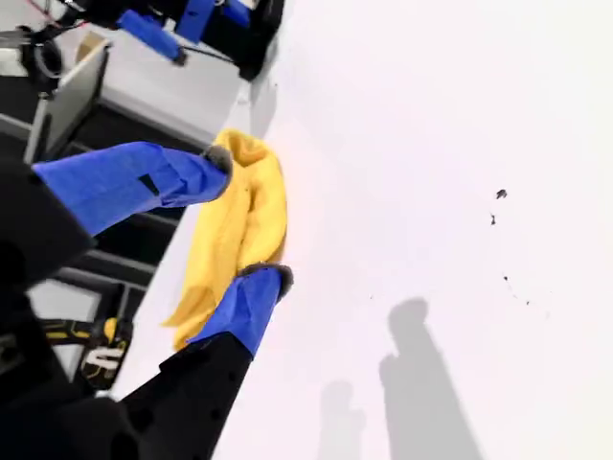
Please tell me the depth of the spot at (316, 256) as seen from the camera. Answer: 9.3 in
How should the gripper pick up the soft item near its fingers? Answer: Pinch a raised fold of the fabric between the fingers and lift it gently so it doesn't slip out.
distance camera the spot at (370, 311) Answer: 7.0 in
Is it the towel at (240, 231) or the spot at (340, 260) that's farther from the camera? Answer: the towel at (240, 231)
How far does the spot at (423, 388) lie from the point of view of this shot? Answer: 5.6 in
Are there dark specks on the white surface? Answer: Yes, there are a few.
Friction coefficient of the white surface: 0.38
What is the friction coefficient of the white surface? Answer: The friction coefficient of the white surface is 0.38.
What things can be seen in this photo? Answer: A gripper with blue fingers, a yellow cloth, a white surface with a few dark marks, and some blue and black equipment in the background.
